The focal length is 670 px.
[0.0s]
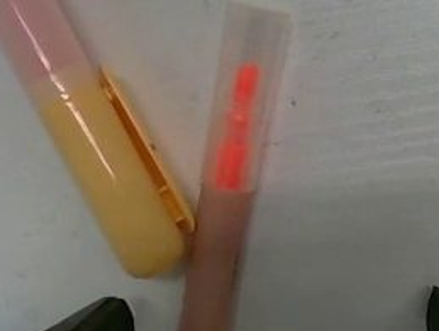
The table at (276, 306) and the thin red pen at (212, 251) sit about 2 centimetres from each other.
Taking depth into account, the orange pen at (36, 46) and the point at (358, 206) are 8 centimetres apart.
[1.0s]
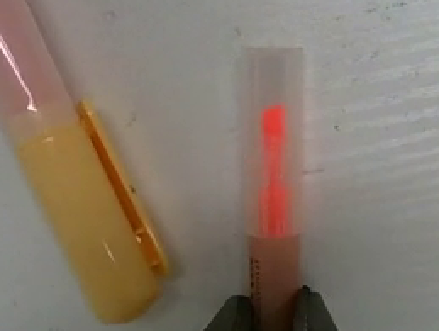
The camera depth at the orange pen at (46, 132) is 15 centimetres.
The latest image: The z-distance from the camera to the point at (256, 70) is 14 centimetres.
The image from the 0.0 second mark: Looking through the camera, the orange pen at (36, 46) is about 16 centimetres away.
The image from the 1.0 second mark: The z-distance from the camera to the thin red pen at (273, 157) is 14 centimetres.
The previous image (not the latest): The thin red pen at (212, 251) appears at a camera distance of 15 centimetres.
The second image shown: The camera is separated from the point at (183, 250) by 15 centimetres.
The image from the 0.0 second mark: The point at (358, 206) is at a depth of 14 centimetres.
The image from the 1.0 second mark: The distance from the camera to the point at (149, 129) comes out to 15 centimetres.
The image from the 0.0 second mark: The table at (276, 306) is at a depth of 15 centimetres.
